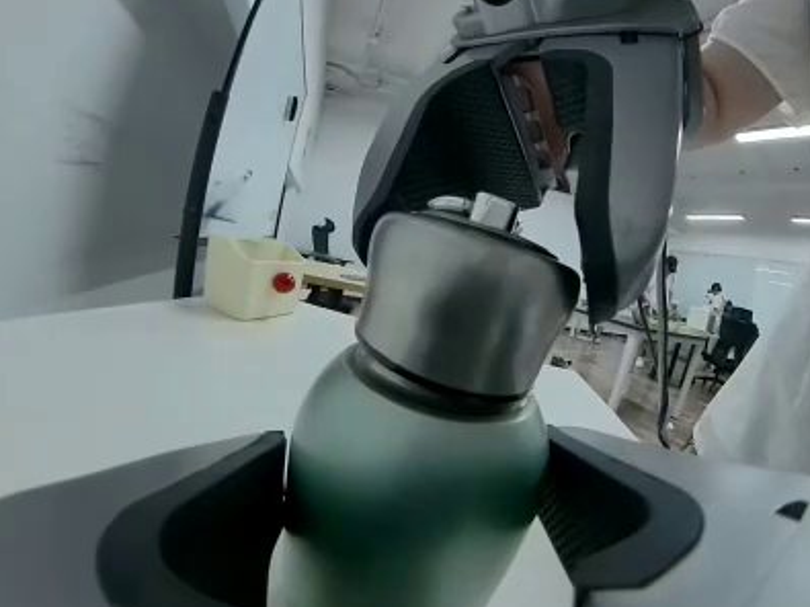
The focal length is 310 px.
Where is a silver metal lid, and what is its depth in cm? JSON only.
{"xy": [464, 308], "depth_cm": 6.9}
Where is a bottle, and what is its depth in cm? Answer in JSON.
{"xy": [419, 443], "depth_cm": 6.9}
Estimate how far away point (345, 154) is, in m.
4.541
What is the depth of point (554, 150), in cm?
14.1
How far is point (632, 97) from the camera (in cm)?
6.5
